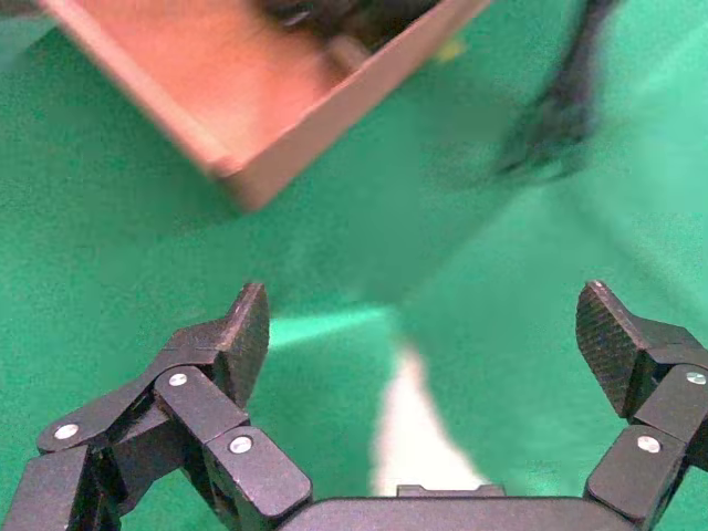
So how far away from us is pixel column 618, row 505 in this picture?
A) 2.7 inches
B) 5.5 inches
A
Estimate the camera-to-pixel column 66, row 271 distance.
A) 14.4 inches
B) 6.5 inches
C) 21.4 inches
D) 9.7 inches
D
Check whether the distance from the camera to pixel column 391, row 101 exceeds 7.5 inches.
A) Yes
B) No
A
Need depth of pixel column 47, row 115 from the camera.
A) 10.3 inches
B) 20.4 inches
A
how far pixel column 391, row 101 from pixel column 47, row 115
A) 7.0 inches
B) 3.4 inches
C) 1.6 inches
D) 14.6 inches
A
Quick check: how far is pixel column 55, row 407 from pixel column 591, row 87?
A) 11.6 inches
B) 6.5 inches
A
